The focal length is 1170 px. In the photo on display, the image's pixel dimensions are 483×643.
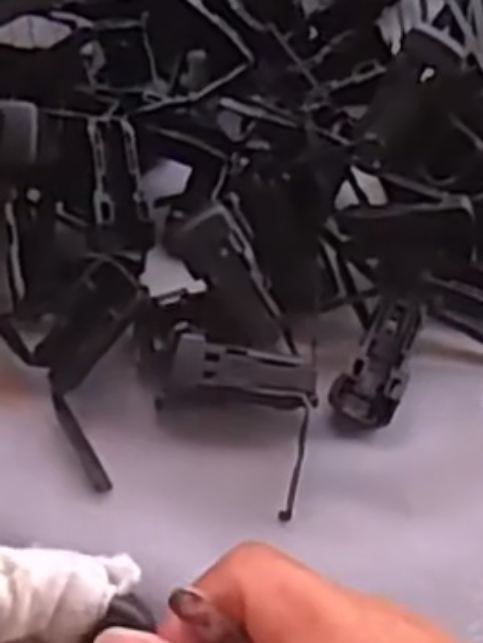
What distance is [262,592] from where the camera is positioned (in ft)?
0.821

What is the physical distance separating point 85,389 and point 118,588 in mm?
128

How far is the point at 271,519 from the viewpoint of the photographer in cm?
36.5

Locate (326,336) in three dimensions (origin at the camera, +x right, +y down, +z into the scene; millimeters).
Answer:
(28, 5, 389)

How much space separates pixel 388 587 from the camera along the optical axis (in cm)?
35.3

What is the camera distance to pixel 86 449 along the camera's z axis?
374mm

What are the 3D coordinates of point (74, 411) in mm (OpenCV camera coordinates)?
(-54, 29, 379)

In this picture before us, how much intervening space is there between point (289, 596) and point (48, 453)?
143mm

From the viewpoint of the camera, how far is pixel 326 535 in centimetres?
36.1

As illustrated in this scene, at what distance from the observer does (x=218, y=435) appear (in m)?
0.382

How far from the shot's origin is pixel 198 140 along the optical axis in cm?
40.6

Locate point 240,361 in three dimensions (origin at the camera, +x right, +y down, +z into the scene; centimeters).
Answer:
(0.0, 1.3, 36.8)

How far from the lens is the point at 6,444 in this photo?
37.2 centimetres

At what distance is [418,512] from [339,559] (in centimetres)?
3.0

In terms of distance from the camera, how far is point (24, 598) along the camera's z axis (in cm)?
25.2
